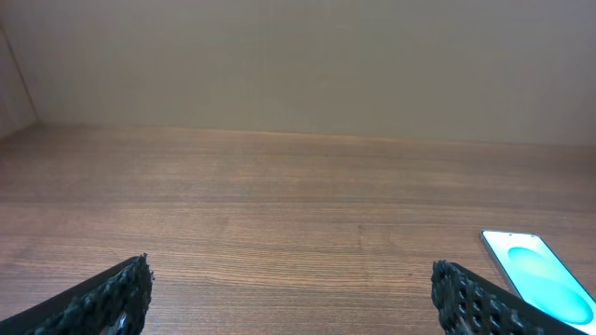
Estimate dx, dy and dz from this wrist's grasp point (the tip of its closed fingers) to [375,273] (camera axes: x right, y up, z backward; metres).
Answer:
(0.083, -0.077, -0.224)

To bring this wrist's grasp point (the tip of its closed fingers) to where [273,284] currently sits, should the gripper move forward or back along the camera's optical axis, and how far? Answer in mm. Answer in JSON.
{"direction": "forward", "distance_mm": 207}

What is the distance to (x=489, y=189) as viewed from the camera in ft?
1.544

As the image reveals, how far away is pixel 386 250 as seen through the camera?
34.8 cm

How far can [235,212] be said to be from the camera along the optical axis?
1.311 feet

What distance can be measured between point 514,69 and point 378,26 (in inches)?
10.69

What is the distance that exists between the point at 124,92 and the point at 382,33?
51.3 centimetres

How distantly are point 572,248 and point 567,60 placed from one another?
384mm

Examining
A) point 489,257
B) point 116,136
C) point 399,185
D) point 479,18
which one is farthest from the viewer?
point 116,136

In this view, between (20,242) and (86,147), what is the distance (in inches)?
9.92

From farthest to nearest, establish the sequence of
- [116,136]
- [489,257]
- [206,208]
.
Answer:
1. [116,136]
2. [206,208]
3. [489,257]

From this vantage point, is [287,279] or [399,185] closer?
[287,279]

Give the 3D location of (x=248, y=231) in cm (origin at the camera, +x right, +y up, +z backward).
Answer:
(-6.1, -7.6, -36.8)

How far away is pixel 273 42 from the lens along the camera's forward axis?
0.549 metres

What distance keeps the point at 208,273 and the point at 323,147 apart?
1.106ft

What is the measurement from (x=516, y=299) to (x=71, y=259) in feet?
1.281

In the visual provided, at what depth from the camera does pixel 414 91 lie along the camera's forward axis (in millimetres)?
585

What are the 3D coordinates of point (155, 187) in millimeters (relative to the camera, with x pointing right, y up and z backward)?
(-210, -28, -443)

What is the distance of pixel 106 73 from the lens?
0.589 metres

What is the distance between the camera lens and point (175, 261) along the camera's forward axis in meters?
0.322

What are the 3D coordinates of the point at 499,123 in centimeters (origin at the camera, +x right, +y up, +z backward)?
(41.1, 9.3, -61.1)

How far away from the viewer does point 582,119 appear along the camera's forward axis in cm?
60.1

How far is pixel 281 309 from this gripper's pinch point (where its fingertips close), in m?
0.207

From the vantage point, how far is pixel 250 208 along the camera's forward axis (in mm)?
407

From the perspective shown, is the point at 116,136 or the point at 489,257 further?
the point at 116,136

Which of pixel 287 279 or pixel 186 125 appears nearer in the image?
pixel 287 279

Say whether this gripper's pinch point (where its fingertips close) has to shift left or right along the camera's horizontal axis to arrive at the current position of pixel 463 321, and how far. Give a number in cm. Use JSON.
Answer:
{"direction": "right", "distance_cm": 4.7}
